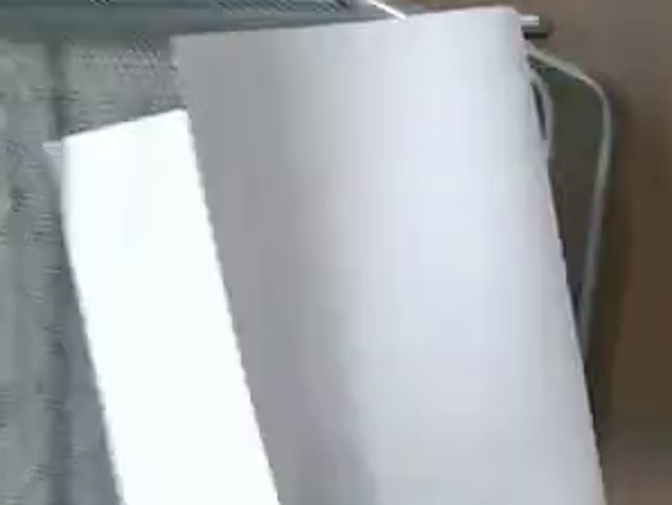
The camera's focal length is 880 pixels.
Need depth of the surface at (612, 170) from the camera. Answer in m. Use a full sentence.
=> The range from the camera to the surface at (612, 170) is 0.390 metres.
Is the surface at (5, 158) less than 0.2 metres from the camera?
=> Nope
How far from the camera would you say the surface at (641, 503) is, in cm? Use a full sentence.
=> The surface at (641, 503) appears at a camera distance of 39.9 centimetres.
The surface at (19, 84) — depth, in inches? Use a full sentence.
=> In this image, the depth of the surface at (19, 84) is roughly 12.3 inches.
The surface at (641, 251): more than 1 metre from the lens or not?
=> Nope
